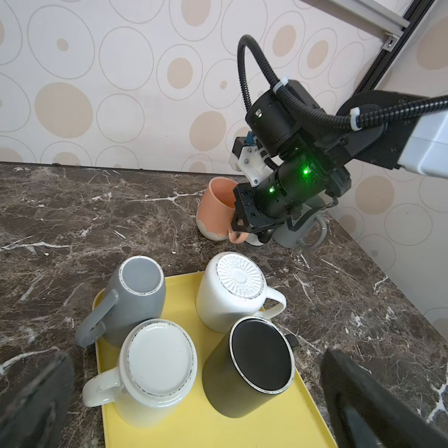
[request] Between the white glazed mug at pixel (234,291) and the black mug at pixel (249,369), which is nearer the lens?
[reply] the black mug
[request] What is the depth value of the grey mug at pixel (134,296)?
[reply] about 273 mm
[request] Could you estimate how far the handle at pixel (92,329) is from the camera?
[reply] about 296 mm
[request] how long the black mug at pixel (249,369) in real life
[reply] about 121 mm
